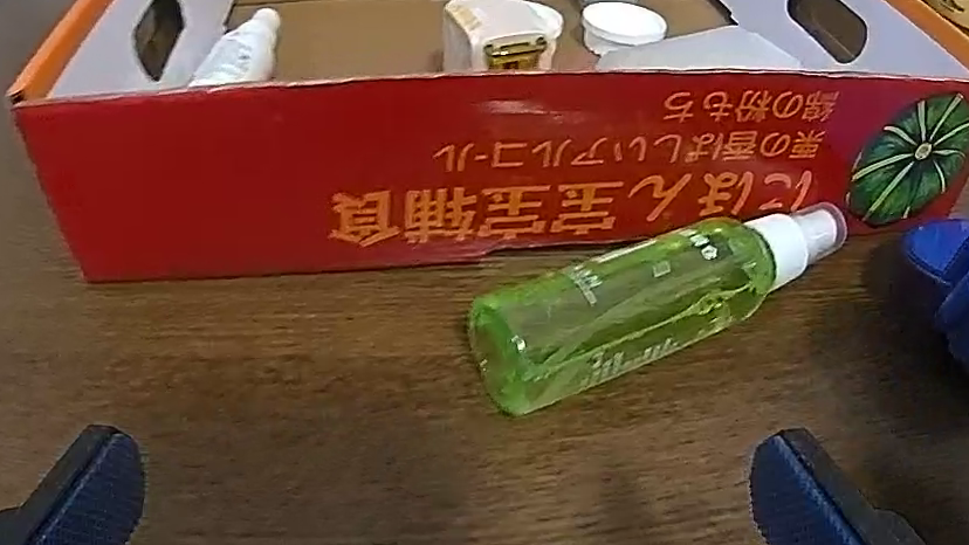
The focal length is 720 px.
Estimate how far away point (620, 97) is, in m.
0.185
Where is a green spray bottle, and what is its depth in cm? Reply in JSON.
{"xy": [582, 325], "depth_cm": 16.9}
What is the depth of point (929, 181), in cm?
22.2
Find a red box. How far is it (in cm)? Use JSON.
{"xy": [368, 157], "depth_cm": 19.1}
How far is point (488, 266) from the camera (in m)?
0.227
